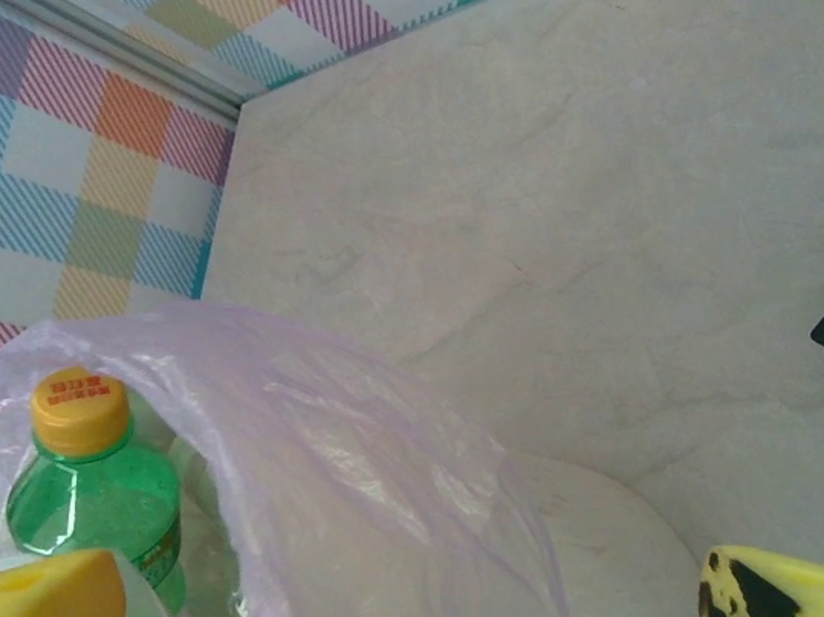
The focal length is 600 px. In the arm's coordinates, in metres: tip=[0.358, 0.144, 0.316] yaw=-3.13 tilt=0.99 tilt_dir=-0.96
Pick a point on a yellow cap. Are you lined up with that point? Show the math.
Yellow cap: pixel (81, 416)
Going straight down, the gripper lands at: (793, 548)
Offset right in the image ~ -0.141 m
Offset up in the image ~ 0.047 m
Image right, in the arm's axes = (cos(yaw), sin(yaw)) = (cos(-3.13), sin(-3.13)) = (-1.000, -0.012)
Image up, in the arm's axes = (-sin(yaw), cos(yaw)) = (0.012, -1.000)
Move = offset right * image right + offset up * image up = -0.141 * (-1.000, -0.012) + 0.047 * (0.012, -1.000) = (0.142, -0.045) m
New position = tip + move = (0.358, 0.144) + (0.142, -0.045) = (0.500, 0.099) m
Distance to move = sqrt(0.142**2 + (-0.045)**2) = 0.149 m
Lined up (within 0.02 m)? 0.149 >= 0.02, so no
